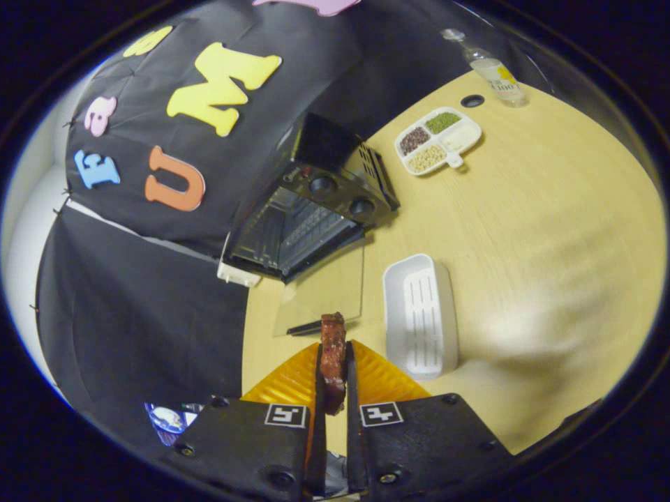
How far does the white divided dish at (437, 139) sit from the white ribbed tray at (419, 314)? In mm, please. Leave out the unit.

320

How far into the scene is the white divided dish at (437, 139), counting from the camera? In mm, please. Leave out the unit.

308

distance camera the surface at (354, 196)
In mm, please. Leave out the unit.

305

